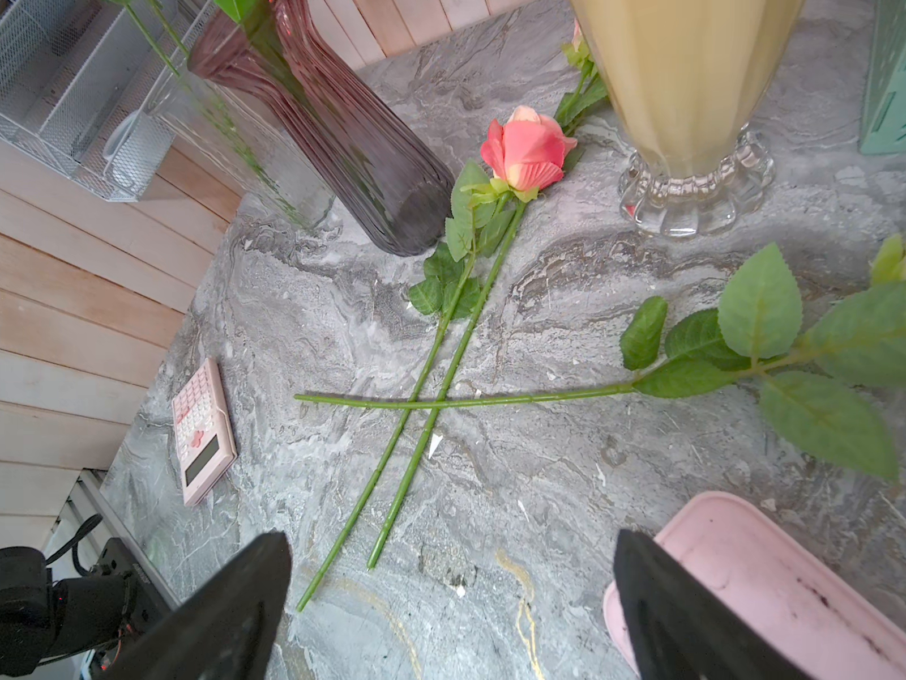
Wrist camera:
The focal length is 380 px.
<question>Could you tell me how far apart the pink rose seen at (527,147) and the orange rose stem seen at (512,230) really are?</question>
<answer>They're about 66 mm apart.</answer>
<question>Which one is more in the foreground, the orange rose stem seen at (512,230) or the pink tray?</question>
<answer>The pink tray is closest.</answer>
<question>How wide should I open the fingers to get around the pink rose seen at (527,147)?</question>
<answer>Something like 65 mm.</answer>
